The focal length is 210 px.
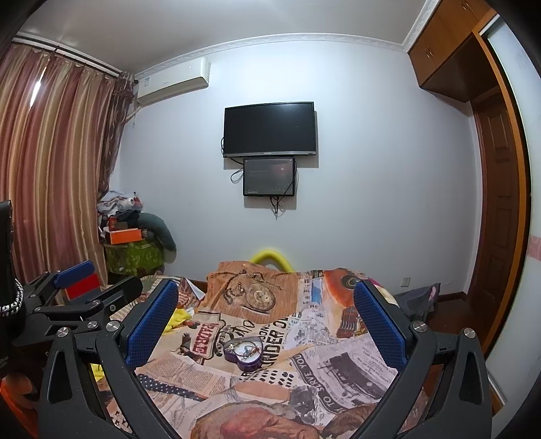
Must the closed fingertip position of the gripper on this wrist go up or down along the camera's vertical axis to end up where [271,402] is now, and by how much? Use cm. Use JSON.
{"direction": "down", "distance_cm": 27.8}

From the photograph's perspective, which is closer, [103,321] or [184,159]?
[103,321]

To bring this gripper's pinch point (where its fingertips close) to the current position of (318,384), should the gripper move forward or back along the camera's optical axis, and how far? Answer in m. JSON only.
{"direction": "forward", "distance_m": 0.180}

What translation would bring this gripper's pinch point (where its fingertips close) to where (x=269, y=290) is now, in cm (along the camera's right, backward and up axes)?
(2.3, -74.1, -25.4)

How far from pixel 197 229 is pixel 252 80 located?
1.44 m

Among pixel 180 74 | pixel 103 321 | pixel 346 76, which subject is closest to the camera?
pixel 103 321

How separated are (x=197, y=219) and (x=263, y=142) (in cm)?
86.9

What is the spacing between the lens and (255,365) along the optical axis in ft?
1.31

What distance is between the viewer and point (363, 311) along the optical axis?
105mm

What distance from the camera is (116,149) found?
71.07 inches

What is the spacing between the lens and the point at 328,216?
1.57 meters

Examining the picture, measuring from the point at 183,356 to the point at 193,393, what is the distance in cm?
12.9

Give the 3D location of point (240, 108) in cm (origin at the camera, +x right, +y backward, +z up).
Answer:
(-19.2, -151.8, 94.3)

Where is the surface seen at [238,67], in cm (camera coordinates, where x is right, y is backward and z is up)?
(-23.4, -153.4, 145.7)

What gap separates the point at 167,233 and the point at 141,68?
6.481 ft

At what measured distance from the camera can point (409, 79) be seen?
1225 millimetres

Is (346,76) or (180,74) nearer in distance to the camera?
(346,76)

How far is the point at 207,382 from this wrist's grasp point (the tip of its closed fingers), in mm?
395

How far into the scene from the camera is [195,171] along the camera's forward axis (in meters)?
1.74

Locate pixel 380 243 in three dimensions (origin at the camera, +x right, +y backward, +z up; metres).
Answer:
(0.950, -1.504, -0.168)

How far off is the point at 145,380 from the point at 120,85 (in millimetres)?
2579

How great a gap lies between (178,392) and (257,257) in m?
1.39

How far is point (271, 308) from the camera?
0.78 m

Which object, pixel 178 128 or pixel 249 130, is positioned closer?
pixel 249 130

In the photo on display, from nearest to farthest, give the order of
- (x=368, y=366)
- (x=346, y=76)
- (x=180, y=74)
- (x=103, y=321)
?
1. (x=103, y=321)
2. (x=368, y=366)
3. (x=346, y=76)
4. (x=180, y=74)

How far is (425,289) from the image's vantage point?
125.7 centimetres

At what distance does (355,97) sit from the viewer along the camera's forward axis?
4.546 ft
